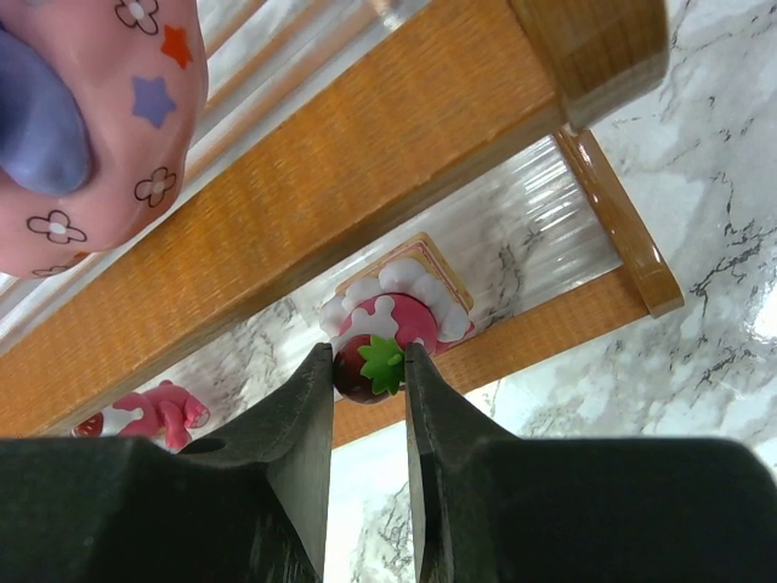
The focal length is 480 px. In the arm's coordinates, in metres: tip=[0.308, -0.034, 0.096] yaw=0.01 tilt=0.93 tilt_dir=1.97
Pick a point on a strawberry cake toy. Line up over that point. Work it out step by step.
Strawberry cake toy: at (408, 298)
Going straight down, the gripper lands at: (372, 357)
Offset right in the image ≈ 0.003 m
Offset up in the image ≈ 0.018 m
Image right, in the arm's axes = (cos(yaw), sin(yaw)) = (cos(0.01), sin(0.01)) = (1.000, 0.010)
Image up, in the arm's axes = (-sin(yaw), cos(yaw)) = (-0.010, 1.000)
Move = offset right × image right + offset up × image up = 0.003 × (1.000, 0.010) + 0.018 × (-0.010, 1.000) = (0.003, 0.018) m
Target = tip + move = (0.308, -0.034) + (0.003, 0.018) = (0.311, -0.016) m
Length of the move = √(0.003² + 0.018²) = 0.018 m
Lined up to begin with (within 0.02 m)? 0.018 < 0.02, so yes
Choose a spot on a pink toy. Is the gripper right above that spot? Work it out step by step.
Pink toy: at (128, 57)
Going straight down, the gripper lands at: (372, 357)
Offset right in the image ≈ 0.016 m (as if seen from straight overhead; perspective puts the point's pixel left of the landing spot)
Offset up in the image ≈ 0.053 m
Image right, in the arm's axes = (cos(yaw), sin(yaw)) = (cos(0.01), sin(0.01)) = (1.000, 0.010)
Image up, in the arm's axes = (-sin(yaw), cos(yaw)) = (-0.010, 1.000)
Move = offset right × image right + offset up × image up = 0.016 × (1.000, 0.010) + 0.053 × (-0.010, 1.000) = (0.015, 0.053) m
Target = tip + move = (0.308, -0.034) + (0.015, 0.053) = (0.323, 0.019) m
Length of the move = √(0.015² + 0.053²) = 0.055 m
Lined up (within 0.02 m)? 0.055 ≥ 0.02, so no
